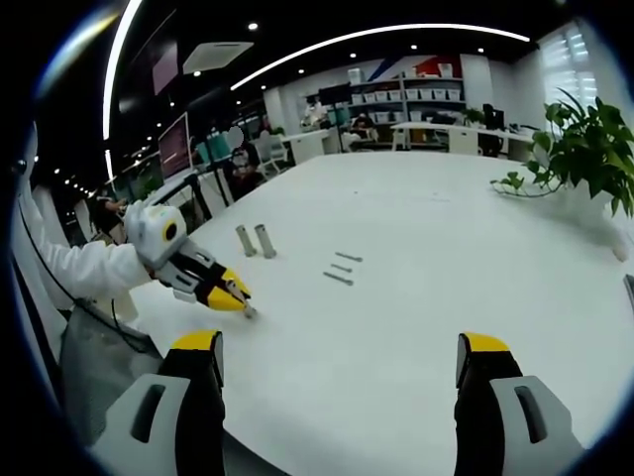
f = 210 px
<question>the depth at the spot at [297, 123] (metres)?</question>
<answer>around 5.292 metres</answer>
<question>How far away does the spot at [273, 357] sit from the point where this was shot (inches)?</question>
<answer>around 8.6 inches</answer>
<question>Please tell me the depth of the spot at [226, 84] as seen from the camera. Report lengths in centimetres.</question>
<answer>around 135.9 centimetres</answer>
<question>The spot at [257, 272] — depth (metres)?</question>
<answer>around 0.366 metres</answer>
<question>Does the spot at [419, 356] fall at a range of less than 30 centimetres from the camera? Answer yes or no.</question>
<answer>yes</answer>
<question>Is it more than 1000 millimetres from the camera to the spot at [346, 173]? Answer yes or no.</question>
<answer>no</answer>
